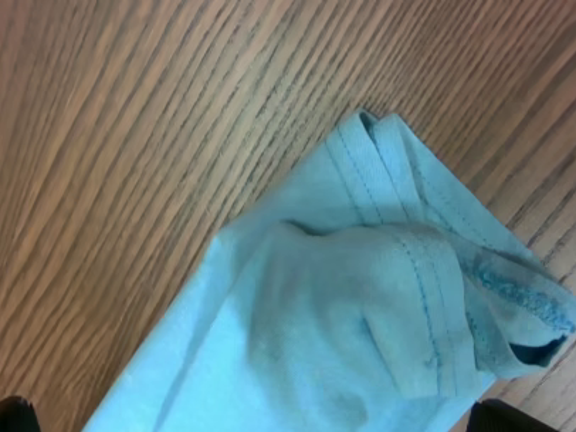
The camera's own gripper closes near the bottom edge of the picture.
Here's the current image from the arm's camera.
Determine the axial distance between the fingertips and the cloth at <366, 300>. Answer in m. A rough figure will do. Looks like 0.07 metres.
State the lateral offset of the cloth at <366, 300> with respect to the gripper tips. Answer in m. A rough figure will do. About 0.04 metres right.
